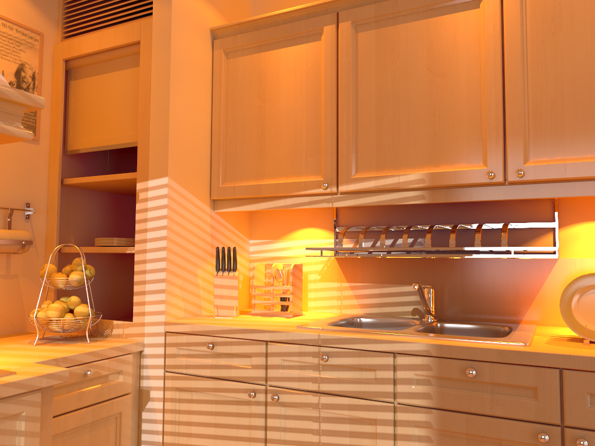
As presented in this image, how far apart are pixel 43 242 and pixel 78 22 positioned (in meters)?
1.01

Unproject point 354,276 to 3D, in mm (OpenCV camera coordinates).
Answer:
(252, 236, 2265)

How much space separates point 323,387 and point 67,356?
85 centimetres

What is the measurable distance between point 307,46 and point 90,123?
104cm

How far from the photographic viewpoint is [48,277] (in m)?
1.98

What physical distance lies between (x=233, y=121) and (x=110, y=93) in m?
0.57

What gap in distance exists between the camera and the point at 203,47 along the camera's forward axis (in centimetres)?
223

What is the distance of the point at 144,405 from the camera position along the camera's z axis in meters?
1.99

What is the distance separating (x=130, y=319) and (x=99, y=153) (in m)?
0.86

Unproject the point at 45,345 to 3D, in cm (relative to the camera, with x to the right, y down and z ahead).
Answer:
(-93, 45, 189)

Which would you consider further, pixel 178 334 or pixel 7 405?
pixel 178 334

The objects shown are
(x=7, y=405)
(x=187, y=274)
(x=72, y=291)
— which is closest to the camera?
(x=7, y=405)

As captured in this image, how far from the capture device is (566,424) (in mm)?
1341

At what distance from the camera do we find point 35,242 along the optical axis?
2.27m

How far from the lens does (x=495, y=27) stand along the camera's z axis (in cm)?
174

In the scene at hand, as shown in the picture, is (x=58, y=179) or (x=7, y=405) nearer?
(x=7, y=405)

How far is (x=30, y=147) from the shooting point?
2256mm

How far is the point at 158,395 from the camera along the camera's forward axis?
197cm

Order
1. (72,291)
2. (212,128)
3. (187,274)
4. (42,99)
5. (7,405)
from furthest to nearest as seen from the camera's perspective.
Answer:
(72,291) → (212,128) → (187,274) → (42,99) → (7,405)

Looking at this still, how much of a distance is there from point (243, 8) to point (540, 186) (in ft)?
5.39

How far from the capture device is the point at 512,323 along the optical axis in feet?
6.44

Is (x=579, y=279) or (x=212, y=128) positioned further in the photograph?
(x=212, y=128)

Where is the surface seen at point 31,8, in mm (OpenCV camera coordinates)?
(-1176, -948, 2274)
